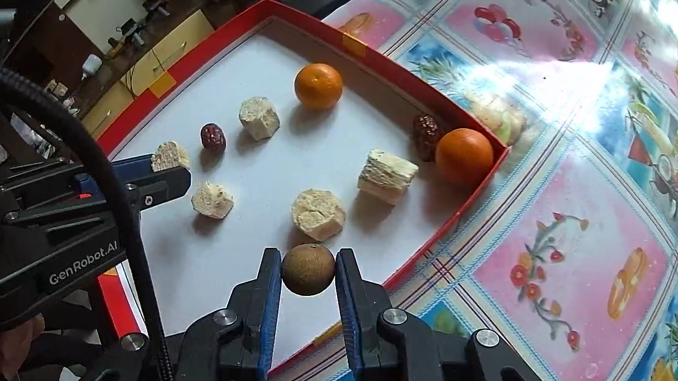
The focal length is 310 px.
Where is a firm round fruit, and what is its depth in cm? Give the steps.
Position in the image: (318, 83)
Opposite edges: (294, 86), (342, 86)
Size in the image = 342 - 294 = 48 px
Physical size ≈ 3.3 cm
Distance from the camera = focal length × physical size / size in the image = 310 × 3.3 / 48 = 21.3 cm
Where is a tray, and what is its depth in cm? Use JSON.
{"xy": [196, 255], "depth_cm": 19.9}
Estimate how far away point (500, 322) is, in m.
0.131
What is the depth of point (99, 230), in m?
0.089
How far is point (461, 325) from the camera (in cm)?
13.8
